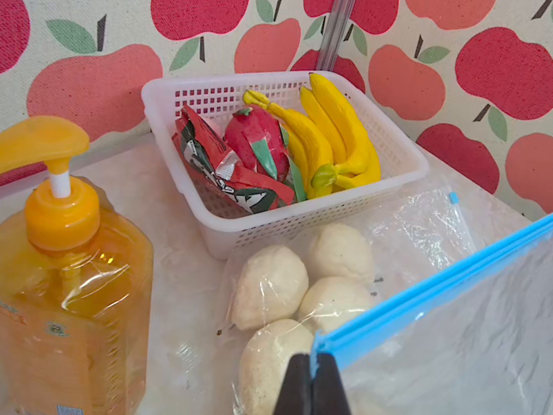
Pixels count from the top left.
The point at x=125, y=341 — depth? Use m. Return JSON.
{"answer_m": 0.276}
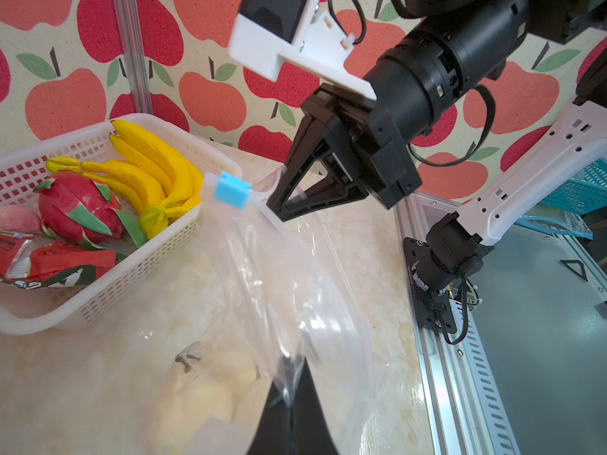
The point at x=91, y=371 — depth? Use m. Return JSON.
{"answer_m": 0.301}
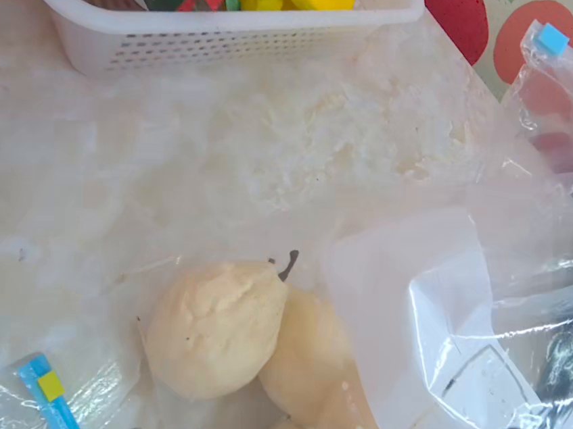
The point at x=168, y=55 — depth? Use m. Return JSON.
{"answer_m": 0.346}
